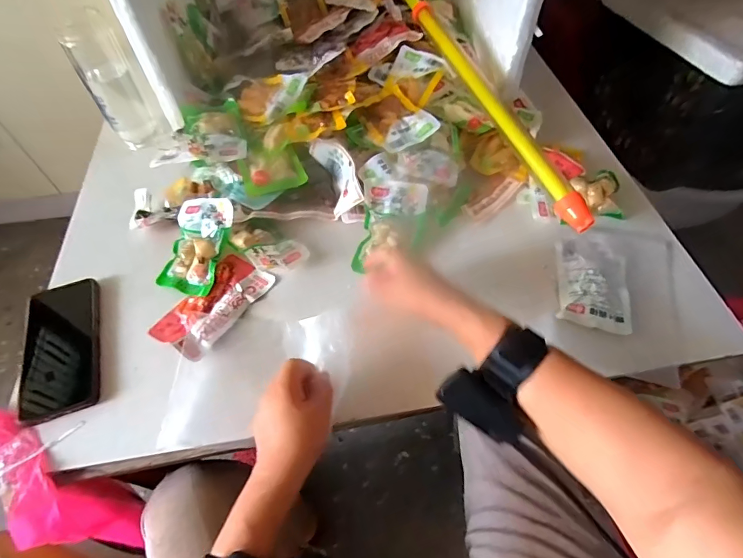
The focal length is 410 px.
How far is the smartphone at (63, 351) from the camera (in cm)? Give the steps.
Opposite edges: (58, 286), (58, 417)
True span across the view: about 14.5 cm
Span in pixels = 417 - 286 = 131 px
Depth = focal length * true span / span in pixels = 410 * 14.5 / 131 = 45.4 cm
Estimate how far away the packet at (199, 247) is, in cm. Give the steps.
Opposite edges: (221, 197), (188, 296)
True span across the view: about 13.0 cm
Span in pixels = sqrt((221 - 188)^2 + (296 - 197)^2) = 104 px
Depth = focal length * true span / span in pixels = 410 * 13.0 / 104 = 51.2 cm
